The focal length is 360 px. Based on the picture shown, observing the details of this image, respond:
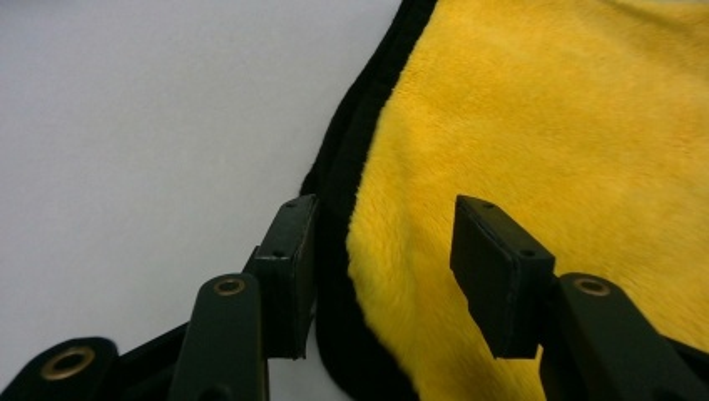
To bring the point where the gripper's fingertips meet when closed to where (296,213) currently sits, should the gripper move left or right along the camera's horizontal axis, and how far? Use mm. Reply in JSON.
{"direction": "left", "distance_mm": 23}

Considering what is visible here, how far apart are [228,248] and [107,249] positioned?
1.87 inches

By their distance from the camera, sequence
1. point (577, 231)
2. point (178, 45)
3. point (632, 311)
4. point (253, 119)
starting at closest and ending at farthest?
point (632, 311) < point (577, 231) < point (253, 119) < point (178, 45)

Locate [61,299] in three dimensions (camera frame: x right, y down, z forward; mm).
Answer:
(-107, 36, 131)

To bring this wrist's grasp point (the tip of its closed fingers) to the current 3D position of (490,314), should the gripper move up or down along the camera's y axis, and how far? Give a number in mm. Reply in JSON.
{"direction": "down", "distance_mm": 18}

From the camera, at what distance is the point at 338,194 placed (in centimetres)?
11.4

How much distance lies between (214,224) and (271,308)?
0.082 metres

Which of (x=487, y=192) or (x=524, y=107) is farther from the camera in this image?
(x=524, y=107)

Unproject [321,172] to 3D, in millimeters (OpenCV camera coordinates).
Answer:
(-12, -10, 136)

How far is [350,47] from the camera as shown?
189 millimetres

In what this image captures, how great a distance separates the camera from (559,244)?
0.106m

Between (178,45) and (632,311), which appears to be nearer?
(632,311)

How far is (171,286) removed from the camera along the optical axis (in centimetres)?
13.3

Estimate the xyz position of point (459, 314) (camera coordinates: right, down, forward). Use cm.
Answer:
(2.8, 3.0, 9.5)

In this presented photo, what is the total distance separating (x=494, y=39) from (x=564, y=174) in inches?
2.75

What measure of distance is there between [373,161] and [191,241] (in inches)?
3.03

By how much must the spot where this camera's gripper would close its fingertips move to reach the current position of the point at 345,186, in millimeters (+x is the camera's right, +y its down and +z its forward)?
(-12, -11, 4)

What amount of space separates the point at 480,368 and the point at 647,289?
0.179 feet

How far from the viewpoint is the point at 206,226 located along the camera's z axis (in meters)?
0.143

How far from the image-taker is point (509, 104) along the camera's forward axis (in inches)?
5.75

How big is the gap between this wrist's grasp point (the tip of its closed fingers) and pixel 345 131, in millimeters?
51

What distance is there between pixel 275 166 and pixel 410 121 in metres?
0.060

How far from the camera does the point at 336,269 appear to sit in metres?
0.100

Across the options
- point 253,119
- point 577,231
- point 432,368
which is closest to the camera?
point 432,368

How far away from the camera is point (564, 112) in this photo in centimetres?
14.3

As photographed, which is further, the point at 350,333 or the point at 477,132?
the point at 477,132

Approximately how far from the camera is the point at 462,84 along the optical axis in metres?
0.152
